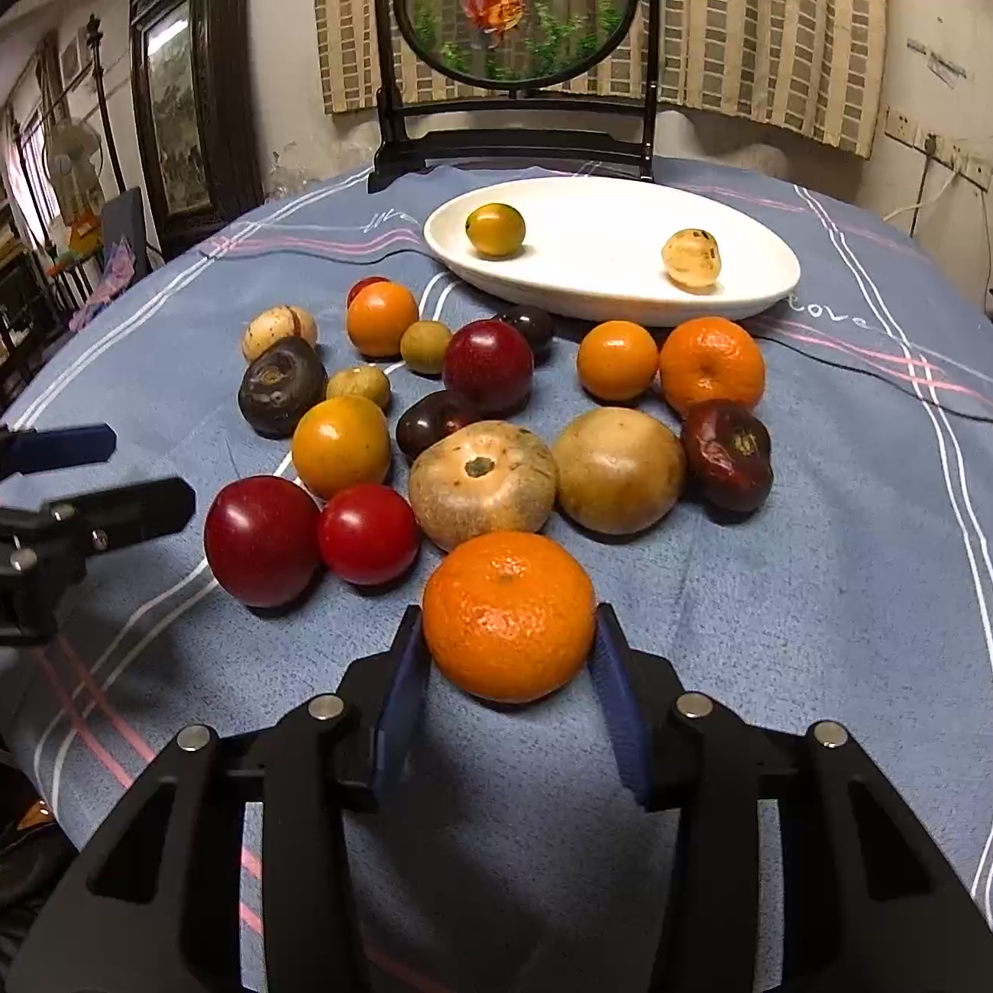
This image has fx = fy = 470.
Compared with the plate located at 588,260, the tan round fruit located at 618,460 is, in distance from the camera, closer.
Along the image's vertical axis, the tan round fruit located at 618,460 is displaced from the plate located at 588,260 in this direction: down.
